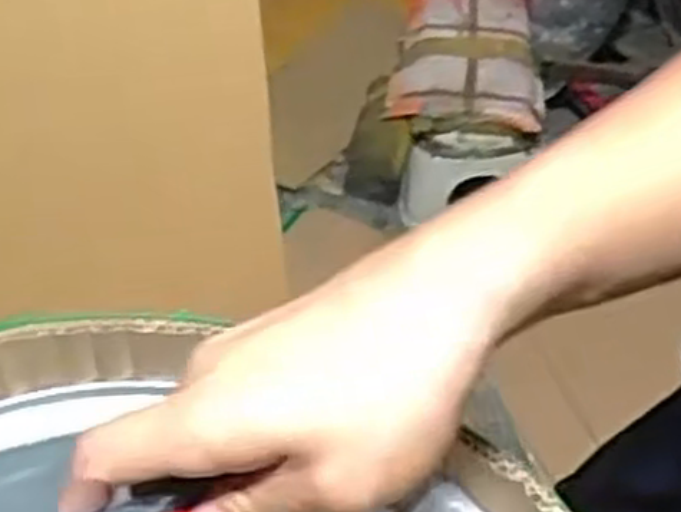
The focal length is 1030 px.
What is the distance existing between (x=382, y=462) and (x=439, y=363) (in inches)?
1.35

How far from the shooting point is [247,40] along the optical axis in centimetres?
52.4

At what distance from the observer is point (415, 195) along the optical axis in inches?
72.30

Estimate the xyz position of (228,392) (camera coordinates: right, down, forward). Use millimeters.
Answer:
(-35, 42, 326)

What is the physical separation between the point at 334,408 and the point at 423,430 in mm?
27

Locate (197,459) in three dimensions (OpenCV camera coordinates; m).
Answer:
(-0.044, 0.061, 0.321)

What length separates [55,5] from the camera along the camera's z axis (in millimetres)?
489

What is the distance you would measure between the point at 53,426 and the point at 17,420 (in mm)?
17

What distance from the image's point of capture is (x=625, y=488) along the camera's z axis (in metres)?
0.55

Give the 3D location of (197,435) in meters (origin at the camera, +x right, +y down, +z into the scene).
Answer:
(-0.044, 0.054, 0.321)

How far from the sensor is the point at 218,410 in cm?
32.3

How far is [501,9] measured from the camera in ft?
6.31

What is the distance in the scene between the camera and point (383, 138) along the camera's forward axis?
5.846 feet

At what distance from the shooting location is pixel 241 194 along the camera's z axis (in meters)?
0.58

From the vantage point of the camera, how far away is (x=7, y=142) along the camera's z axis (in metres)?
0.53
